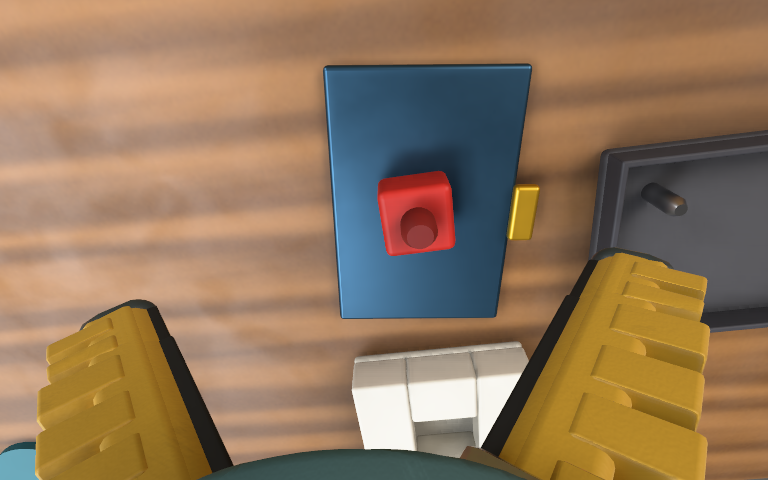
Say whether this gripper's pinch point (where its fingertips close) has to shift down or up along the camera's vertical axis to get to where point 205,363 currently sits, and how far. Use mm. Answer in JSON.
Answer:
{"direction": "down", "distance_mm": 46}

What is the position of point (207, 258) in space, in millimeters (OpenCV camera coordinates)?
(-85, 9, 198)

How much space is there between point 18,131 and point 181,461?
0.18 m

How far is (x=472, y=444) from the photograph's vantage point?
238 mm

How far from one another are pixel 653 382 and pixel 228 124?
0.539ft

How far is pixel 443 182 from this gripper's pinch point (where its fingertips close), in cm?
6.7

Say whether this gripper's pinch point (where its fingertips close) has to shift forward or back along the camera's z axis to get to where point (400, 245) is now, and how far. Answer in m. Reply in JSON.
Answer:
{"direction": "forward", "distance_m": 0.052}

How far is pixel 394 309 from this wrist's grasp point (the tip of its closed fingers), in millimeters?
93

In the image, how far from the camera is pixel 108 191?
0.18 metres

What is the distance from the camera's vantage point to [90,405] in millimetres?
80

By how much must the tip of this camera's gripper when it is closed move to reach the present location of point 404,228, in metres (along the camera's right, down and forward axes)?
(0.010, -0.027, 0.038)

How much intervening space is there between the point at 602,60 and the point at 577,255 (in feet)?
0.28

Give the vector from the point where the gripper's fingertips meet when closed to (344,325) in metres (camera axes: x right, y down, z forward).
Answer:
(-0.018, 0.022, 0.101)

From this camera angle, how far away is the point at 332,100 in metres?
0.16

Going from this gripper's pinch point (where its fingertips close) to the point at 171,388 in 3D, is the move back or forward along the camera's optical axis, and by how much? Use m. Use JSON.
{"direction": "back", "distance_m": 0.035}

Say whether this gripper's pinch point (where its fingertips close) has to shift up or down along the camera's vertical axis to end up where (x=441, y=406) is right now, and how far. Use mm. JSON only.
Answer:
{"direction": "down", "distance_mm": 62}

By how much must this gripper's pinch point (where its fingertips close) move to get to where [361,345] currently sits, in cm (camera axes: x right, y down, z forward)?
(-0.9, 3.5, 10.7)

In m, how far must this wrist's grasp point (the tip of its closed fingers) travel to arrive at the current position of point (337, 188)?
0.08

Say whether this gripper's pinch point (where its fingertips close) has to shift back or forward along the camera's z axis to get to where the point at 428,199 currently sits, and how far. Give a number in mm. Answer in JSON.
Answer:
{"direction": "forward", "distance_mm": 43}

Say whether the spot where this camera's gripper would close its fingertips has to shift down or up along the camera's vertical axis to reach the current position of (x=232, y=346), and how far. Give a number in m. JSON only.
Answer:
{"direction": "down", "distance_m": 0.035}
